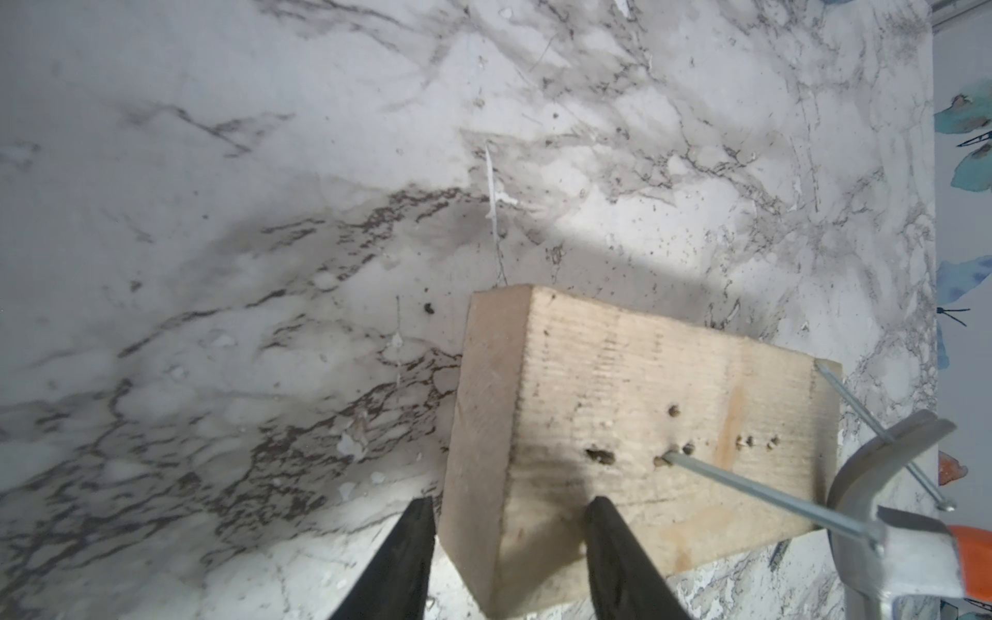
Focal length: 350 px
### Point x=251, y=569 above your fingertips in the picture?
No

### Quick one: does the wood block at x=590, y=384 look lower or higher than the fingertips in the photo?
Higher

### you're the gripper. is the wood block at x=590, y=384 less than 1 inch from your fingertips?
No

